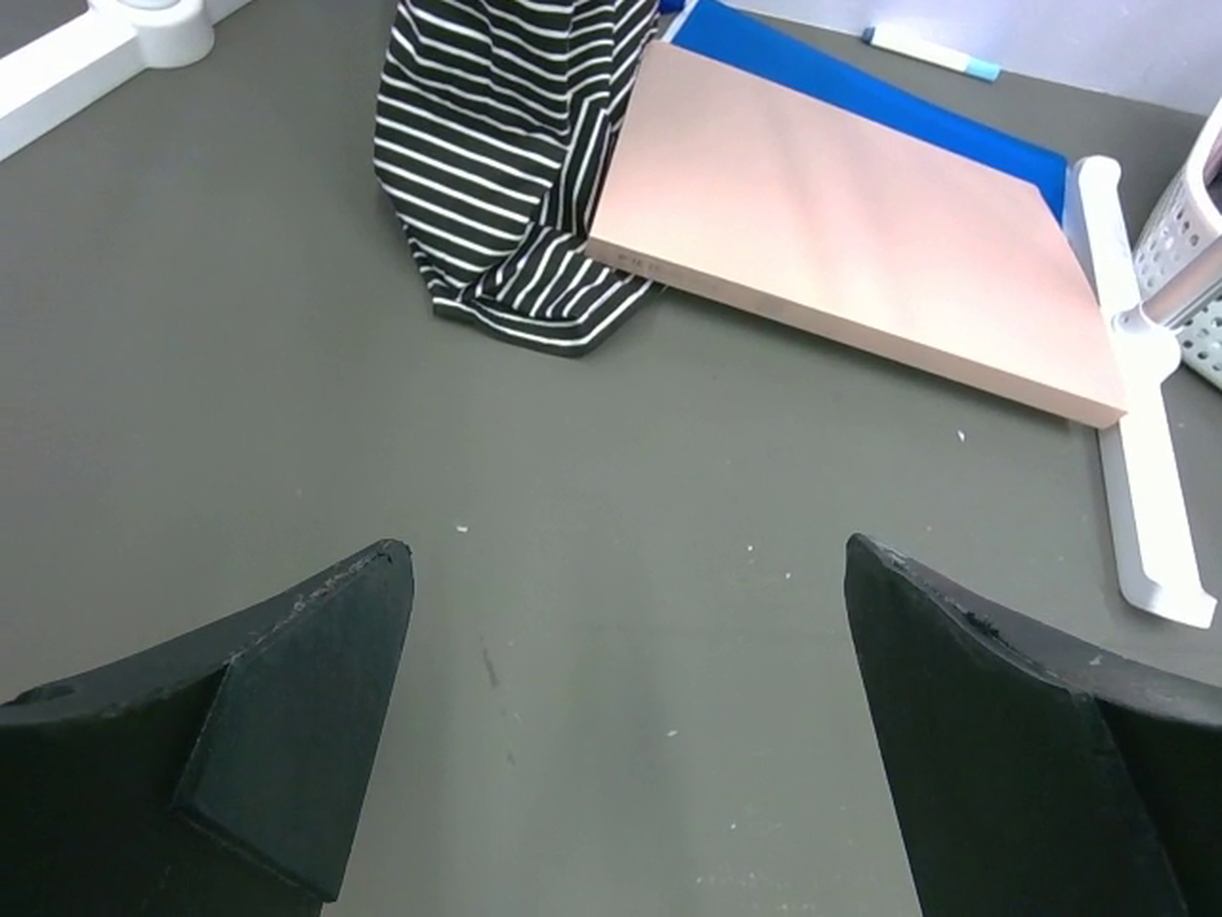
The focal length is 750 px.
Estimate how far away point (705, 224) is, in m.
0.389
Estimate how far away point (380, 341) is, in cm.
35.4
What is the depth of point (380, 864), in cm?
24.8
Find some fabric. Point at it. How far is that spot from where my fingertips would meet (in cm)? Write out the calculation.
Where the fingertips would meet: at (625, 556), depth ≈ 14.9 cm
Fabric: at (503, 94), depth ≈ 31.8 cm
Forward = object depth - fingertip depth = 31.8 - 14.9 = 16.9 cm
Right of the fingertips ≈ -5.2 cm
Down from the fingertips ≈ -17.6 cm
Distance = sqrt(forward^2 + right^2 + down^2) = sqrt(16.9^2 + (-5.2)^2 + (-17.6)^2) = 24.9 cm
